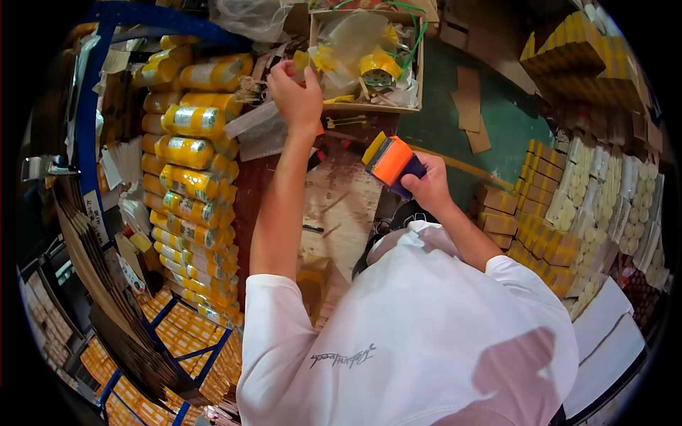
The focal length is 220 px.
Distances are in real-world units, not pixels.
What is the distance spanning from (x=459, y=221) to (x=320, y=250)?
0.639 m

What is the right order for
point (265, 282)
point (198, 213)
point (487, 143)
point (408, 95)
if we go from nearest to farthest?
point (265, 282)
point (408, 95)
point (198, 213)
point (487, 143)

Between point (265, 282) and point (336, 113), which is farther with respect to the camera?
point (336, 113)

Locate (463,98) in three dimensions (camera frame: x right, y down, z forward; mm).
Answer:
(775, -802, 1128)

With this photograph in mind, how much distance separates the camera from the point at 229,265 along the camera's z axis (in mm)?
867

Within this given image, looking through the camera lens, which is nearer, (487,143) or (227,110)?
(227,110)

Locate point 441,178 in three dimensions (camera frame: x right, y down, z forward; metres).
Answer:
(0.150, -0.063, 0.315)

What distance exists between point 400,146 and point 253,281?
28.1 centimetres

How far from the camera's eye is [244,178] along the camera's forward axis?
78.8 cm

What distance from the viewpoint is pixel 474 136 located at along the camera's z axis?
1.208 m

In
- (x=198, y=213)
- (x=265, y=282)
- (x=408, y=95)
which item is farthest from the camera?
(x=198, y=213)

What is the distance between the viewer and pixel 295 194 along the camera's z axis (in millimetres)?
347

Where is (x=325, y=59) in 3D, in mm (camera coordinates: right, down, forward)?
(-45, -340, 374)

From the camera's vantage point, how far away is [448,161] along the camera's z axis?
1.273 meters

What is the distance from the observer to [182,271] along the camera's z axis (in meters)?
0.896

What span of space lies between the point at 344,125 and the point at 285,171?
1.375 feet

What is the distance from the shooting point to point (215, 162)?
24.00 inches

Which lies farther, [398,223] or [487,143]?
[487,143]

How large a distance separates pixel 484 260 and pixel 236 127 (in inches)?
27.09

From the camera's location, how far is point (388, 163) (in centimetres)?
25.9

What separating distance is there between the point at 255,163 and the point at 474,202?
1370 millimetres

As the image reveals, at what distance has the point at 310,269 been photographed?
76.5 centimetres

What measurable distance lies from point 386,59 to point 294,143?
271 millimetres
